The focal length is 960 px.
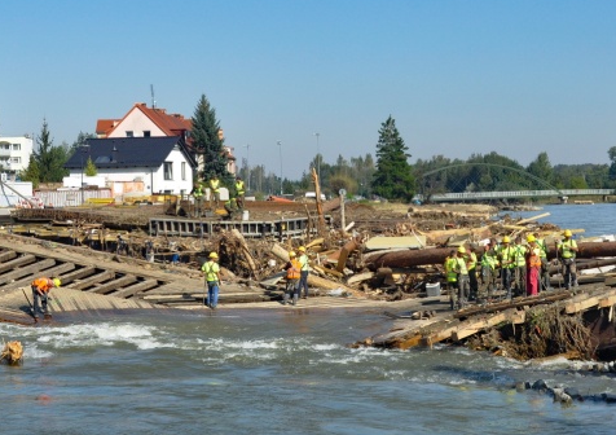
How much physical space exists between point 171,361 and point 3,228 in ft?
91.7

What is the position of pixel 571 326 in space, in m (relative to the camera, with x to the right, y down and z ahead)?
(5.57, 2.31, 20.60)

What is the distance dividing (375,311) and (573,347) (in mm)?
7018

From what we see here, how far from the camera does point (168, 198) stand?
2149 inches

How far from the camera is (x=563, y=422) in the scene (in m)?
15.4

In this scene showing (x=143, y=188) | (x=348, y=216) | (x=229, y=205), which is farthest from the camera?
(x=143, y=188)

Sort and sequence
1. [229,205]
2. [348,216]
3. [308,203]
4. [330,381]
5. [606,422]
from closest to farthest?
[606,422] < [330,381] < [229,205] < [348,216] < [308,203]

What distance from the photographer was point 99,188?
71.0m

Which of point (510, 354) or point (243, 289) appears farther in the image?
point (243, 289)

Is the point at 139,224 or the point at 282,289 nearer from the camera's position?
the point at 282,289

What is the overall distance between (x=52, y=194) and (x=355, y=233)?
101 feet

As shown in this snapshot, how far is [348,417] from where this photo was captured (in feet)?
52.3

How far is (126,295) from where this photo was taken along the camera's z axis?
28.5 m

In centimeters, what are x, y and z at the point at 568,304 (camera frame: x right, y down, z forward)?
(549, 184, 2051)

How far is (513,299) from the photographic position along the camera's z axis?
2223 cm

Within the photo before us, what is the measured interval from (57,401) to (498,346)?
9471 mm

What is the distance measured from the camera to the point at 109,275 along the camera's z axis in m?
30.1

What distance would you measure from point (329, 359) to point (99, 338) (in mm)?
6325

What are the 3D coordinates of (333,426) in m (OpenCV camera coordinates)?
(0.40, 3.31, 15.37)

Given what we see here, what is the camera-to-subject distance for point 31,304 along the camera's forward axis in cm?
2674

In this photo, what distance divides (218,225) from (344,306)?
49.8 ft

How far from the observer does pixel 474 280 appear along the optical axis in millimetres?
26537

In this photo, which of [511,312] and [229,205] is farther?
[229,205]
